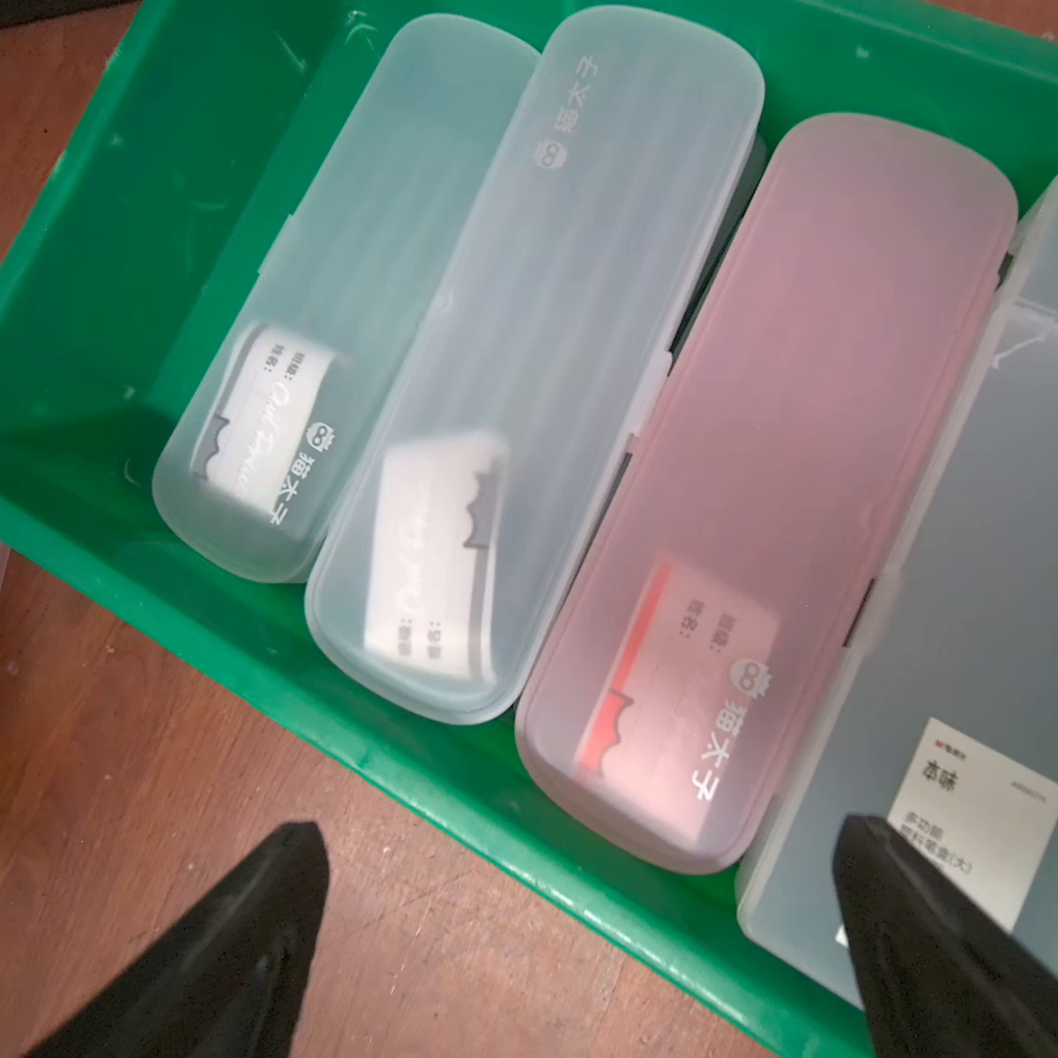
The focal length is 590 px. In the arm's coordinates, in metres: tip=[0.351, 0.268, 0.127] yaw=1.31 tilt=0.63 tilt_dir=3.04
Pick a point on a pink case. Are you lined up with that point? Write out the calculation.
Pink case: at (765, 495)
Going straight down, the gripper lands at: (621, 759)
Gap right in the picture ≈ 0.041 m
Gap up in the picture ≈ 0.070 m
Picture right, in the arm's axes = (cos(yaw), sin(yaw)) = (cos(1.31), sin(1.31)) = (0.258, 0.966)
Picture up, in the arm's axes = (-sin(yaw), cos(yaw)) = (-0.966, 0.258)
Move = gap right * picture right + gap up * picture up = 0.041 * (0.258, 0.966) + 0.070 * (-0.966, 0.258) = (-0.057, 0.058) m
New position = tip + move = (0.351, 0.268) + (-0.057, 0.058) = (0.294, 0.326) m
Distance to move = sqrt((-0.057)^2 + 0.058^2) = 0.081 m
Lined up (within 0.02 m)? 0.081 >= 0.02, so no
